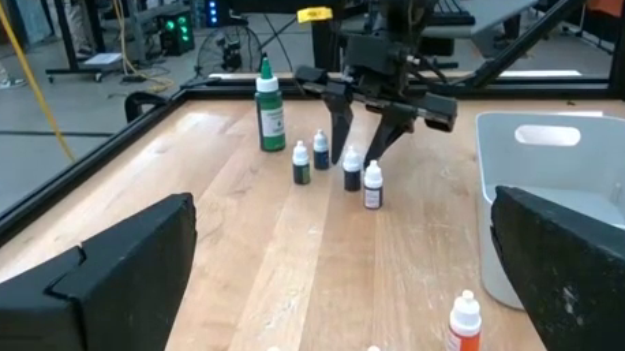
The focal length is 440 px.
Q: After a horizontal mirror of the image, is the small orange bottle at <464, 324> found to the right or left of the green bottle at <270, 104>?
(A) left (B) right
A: A
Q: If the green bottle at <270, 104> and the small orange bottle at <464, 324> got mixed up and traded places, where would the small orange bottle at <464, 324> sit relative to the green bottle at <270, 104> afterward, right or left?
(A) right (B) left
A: B
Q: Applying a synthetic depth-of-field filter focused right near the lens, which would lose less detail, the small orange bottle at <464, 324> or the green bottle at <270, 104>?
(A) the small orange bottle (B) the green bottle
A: A
